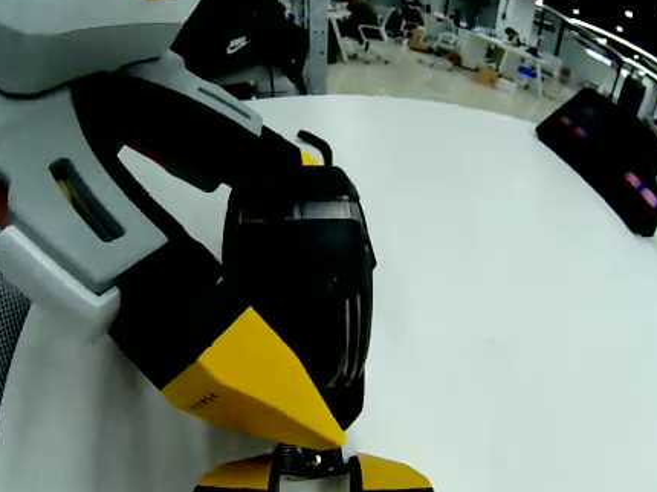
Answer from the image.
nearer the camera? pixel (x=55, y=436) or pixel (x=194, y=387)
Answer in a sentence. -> That would be pixel (x=194, y=387).
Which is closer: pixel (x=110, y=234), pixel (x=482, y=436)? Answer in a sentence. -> Pixel (x=110, y=234) sits closer.
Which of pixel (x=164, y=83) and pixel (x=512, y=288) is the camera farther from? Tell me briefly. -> pixel (x=512, y=288)
